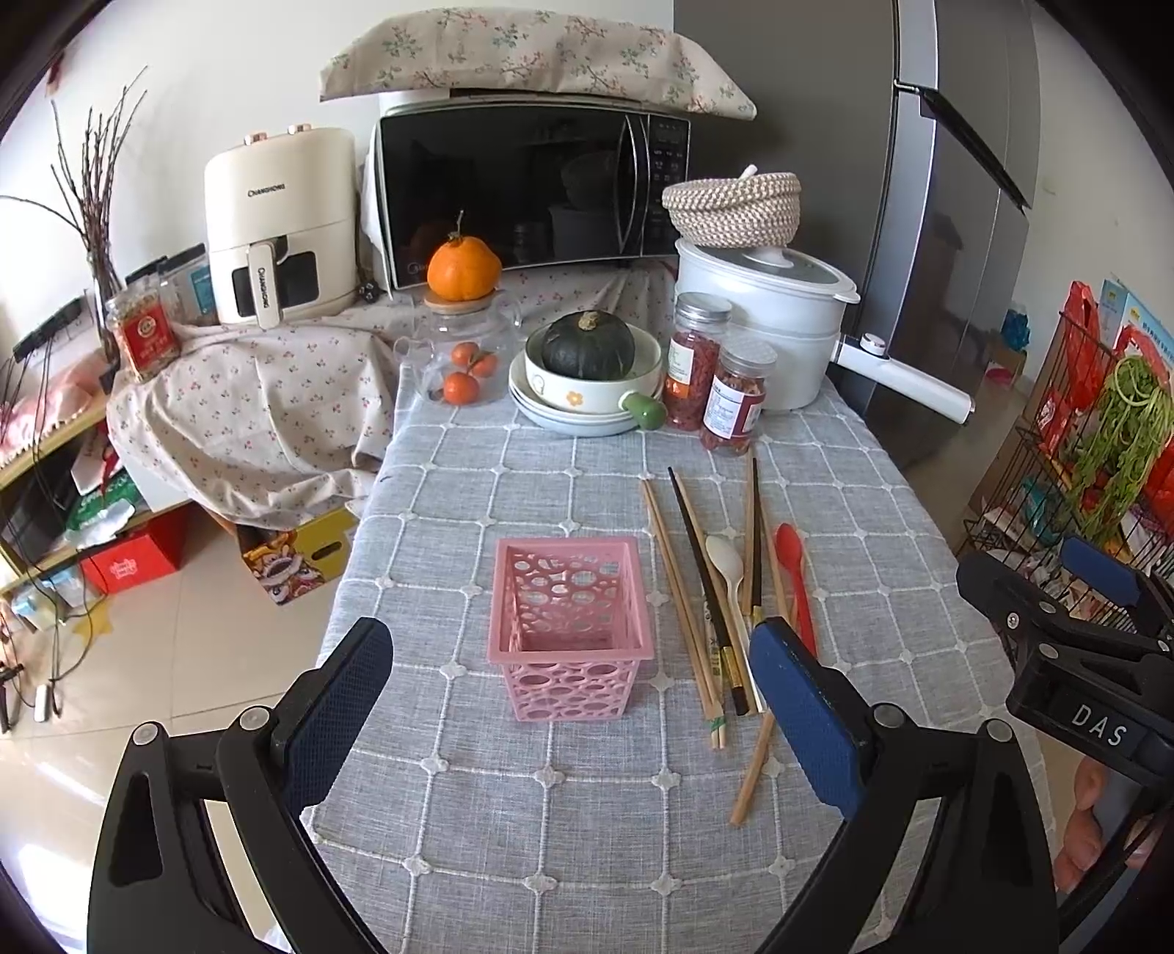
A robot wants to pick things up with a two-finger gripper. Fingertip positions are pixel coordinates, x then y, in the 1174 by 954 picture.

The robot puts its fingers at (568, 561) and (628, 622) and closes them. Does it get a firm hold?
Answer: No

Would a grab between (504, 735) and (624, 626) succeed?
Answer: No

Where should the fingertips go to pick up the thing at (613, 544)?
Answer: [[484, 676], [655, 675]]

